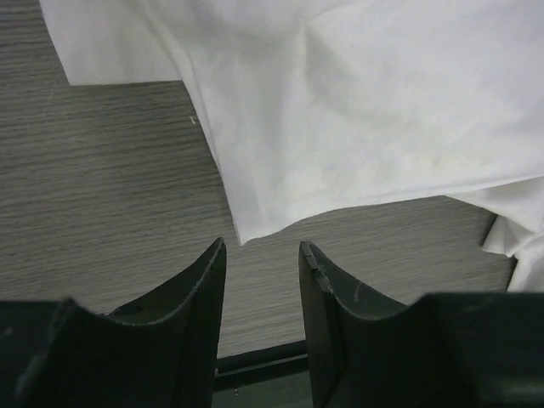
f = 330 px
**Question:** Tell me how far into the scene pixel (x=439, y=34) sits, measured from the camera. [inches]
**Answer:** 5.0 inches

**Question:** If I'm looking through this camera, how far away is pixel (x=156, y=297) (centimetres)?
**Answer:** 8.4 centimetres

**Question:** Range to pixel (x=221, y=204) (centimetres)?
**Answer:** 18.1 centimetres

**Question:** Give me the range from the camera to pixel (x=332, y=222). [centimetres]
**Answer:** 20.3 centimetres

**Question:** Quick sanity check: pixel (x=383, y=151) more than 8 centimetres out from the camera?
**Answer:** Yes

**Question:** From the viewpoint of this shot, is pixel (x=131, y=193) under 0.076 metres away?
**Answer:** No

